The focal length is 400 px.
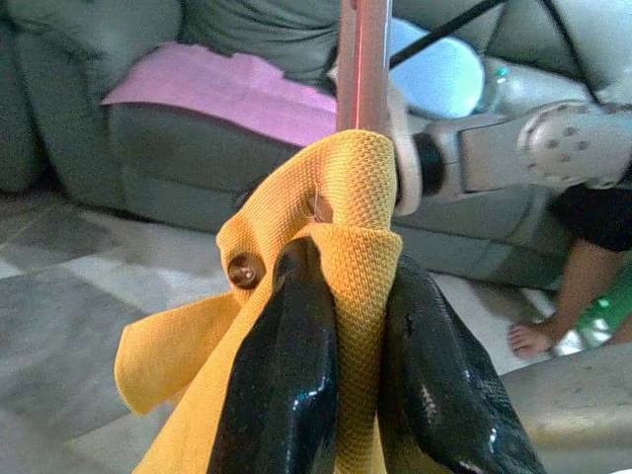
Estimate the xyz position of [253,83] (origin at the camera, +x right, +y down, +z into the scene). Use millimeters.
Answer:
(-182, -425, 1106)

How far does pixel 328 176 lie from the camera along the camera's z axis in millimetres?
87

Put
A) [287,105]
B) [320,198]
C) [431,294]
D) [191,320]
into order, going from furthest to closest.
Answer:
[287,105], [191,320], [320,198], [431,294]

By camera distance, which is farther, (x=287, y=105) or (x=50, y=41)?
(x=287, y=105)

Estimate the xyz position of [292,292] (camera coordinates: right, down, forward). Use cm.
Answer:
(-0.5, 1.0, 6.9)

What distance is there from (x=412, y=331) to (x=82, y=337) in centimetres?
102.8

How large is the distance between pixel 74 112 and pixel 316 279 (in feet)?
3.562

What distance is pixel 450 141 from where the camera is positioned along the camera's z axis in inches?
11.62

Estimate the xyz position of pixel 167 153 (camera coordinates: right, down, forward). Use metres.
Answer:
(-0.361, -0.198, 0.951)

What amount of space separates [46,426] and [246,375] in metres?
0.968

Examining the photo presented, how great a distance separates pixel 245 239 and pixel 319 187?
0.038m

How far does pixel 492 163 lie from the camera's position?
29.7 centimetres

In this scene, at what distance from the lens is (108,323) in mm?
937

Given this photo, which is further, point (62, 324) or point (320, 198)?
point (62, 324)

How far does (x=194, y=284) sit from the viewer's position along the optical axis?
1.074 metres

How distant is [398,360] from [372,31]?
0.073 meters

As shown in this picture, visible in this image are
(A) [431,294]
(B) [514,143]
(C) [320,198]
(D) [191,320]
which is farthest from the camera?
(B) [514,143]

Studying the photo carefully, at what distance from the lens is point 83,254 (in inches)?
41.32

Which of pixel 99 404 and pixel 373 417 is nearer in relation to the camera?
pixel 373 417

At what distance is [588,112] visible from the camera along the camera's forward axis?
0.272m

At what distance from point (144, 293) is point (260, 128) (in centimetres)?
50.9

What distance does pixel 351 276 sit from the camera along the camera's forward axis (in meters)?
0.070

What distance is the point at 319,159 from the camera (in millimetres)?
91
